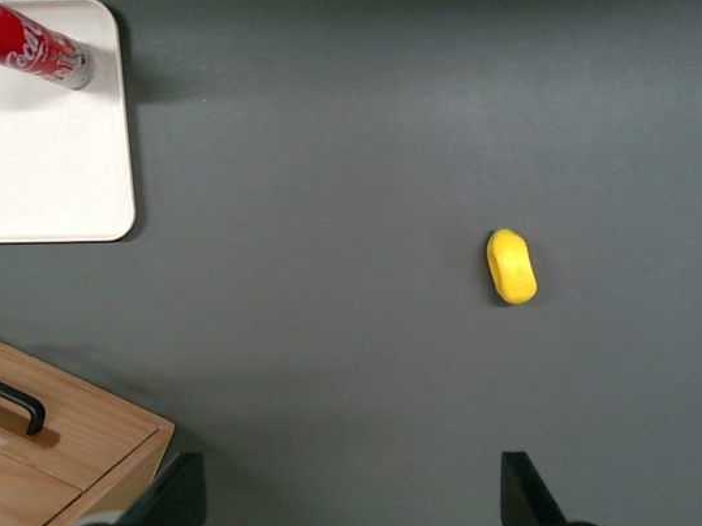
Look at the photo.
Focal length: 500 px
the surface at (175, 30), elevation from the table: 0 mm
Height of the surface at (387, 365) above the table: 0 mm
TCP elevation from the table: 439 mm
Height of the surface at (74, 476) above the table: 162 mm
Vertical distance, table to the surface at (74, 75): 23 mm
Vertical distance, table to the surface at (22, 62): 92 mm
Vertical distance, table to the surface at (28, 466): 172 mm
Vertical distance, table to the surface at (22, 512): 210 mm
